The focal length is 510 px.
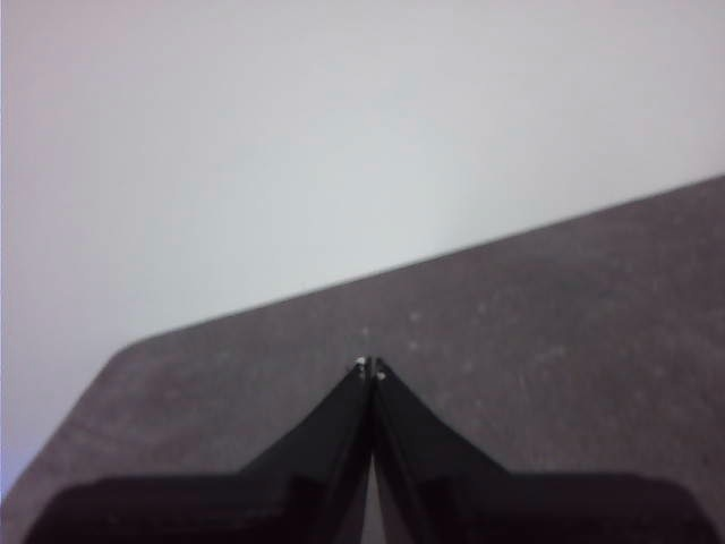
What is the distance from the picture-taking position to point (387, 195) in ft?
2.575

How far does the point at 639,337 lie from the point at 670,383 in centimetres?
7.7

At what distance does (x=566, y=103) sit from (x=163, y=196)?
0.610 meters

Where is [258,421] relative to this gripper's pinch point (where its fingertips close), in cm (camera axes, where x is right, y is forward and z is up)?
(-11.1, 38.0, -12.1)

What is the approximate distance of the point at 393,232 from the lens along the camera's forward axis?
31.72 inches

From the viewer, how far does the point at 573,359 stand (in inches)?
18.87

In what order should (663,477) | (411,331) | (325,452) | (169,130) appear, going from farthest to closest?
(169,130), (411,331), (663,477), (325,452)

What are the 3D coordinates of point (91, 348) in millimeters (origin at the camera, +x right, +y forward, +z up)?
(-433, 801, -117)

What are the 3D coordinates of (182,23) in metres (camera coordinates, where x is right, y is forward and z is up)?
(-0.244, 0.672, 0.324)

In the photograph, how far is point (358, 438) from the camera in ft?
0.345

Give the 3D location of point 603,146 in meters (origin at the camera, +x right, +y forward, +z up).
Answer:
(0.362, 0.807, 0.197)

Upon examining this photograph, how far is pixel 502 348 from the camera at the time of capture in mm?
527

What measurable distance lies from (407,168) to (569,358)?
1.309ft

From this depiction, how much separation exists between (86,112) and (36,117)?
6.4 cm

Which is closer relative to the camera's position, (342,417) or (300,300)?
(342,417)

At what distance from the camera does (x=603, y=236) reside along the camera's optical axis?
2.411 feet

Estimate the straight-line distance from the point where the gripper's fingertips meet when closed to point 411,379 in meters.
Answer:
0.393

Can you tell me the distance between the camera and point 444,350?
0.550 m

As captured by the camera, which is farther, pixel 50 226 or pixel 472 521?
pixel 50 226

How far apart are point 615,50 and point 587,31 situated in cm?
5.4

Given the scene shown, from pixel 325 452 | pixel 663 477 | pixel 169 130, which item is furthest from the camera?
pixel 169 130

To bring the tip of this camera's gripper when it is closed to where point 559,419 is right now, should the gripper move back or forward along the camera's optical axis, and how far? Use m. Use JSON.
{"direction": "forward", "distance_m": 0.275}

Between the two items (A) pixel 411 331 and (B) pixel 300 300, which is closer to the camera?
(A) pixel 411 331

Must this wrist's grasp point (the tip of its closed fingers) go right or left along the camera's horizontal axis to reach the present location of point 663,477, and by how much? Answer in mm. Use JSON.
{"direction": "right", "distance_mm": 189}

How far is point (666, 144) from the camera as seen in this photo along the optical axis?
82.1cm

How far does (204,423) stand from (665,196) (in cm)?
75.3

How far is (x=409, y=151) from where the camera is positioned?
0.767 metres
